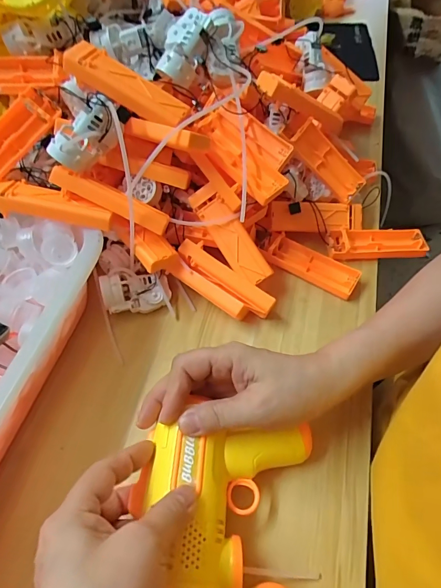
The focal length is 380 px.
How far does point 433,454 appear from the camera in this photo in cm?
21.5

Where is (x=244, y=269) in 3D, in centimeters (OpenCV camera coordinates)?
(2.3, -2.4, 36.8)

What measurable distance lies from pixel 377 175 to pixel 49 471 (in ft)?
1.649

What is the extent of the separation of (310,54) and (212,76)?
15.2 cm

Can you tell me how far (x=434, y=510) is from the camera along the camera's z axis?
212 millimetres

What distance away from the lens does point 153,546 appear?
0.185 metres

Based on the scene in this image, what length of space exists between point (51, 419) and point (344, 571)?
28.0cm

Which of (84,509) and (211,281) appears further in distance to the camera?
(211,281)

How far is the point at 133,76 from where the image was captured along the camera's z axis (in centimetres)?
32.9

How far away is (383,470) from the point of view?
0.263 meters

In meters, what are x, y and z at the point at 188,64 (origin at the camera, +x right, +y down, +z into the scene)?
(-0.030, -0.212, 0.349)

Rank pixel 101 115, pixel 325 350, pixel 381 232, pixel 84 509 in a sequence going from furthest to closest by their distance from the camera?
pixel 381 232
pixel 101 115
pixel 325 350
pixel 84 509

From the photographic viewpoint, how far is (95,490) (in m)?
0.219

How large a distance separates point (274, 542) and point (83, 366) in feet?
0.777

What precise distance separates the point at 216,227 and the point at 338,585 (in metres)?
0.299

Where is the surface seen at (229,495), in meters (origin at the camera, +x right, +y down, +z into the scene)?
(0.006, 0.144, 0.270)

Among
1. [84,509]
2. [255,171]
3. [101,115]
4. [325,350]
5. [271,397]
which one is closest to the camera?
[84,509]

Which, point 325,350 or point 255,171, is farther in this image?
point 255,171

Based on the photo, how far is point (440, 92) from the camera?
102.3 cm

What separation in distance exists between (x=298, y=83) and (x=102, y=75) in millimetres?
246

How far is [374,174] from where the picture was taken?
1.603ft

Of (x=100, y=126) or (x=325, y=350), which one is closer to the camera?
(x=325, y=350)

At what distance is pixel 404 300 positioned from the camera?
12.30 inches
